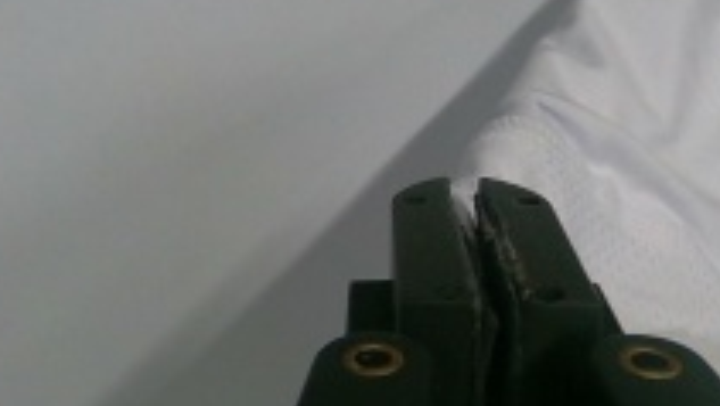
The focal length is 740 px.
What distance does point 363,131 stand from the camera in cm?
17.9

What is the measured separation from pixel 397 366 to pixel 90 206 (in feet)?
0.367

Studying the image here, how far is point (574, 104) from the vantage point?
0.170m

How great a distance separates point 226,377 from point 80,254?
0.041 m

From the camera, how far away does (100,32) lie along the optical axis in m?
0.186

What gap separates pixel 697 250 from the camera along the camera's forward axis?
0.558ft

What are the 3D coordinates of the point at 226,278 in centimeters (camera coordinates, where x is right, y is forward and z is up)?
(-2.8, 15.9, -1.6)

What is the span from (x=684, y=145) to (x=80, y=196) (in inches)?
5.72

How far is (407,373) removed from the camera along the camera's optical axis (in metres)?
0.070

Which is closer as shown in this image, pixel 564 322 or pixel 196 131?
pixel 564 322

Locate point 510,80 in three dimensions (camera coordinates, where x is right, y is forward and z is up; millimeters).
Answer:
(40, 192, 32)

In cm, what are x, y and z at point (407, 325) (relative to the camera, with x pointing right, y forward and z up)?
(0.5, 7.9, -1.3)

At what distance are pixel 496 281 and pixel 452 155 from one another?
9.5 cm

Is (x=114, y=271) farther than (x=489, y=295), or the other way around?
(x=114, y=271)

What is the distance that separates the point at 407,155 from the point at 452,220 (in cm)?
8.2

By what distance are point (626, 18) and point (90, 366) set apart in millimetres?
151

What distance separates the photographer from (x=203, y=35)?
0.189 m

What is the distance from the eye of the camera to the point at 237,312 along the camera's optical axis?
0.155 meters

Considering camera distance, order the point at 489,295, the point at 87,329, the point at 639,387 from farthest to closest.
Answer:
the point at 87,329 → the point at 489,295 → the point at 639,387

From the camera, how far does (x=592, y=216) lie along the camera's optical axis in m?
0.163

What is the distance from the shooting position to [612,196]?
0.550ft

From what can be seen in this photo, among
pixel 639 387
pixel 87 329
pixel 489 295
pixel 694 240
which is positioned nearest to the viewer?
pixel 639 387

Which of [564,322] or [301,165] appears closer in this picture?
[564,322]
